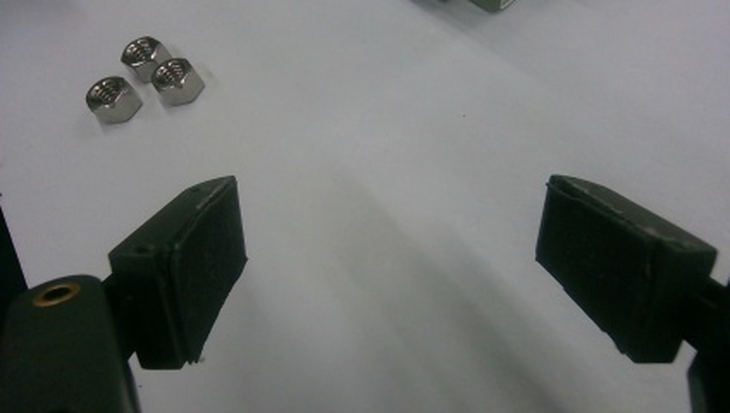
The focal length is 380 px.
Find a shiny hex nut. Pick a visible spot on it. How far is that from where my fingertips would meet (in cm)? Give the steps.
Where the fingertips would meet: at (394, 228), depth ≈ 11.2 cm
Shiny hex nut: at (145, 54), depth ≈ 19.3 cm
Forward = object depth − fingertip depth = 19.3 − 11.2 = 8.1 cm
Right of the fingertips ≈ -12.2 cm
Down from the fingertips ≈ -8.5 cm
Straight-line distance = √(forward² + right² + down²) = √(8.1² + (-12.2)² + (-8.5)²) = 16.9 cm
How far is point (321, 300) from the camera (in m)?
0.135
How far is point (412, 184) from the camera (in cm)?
15.0
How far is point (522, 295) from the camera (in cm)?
12.5
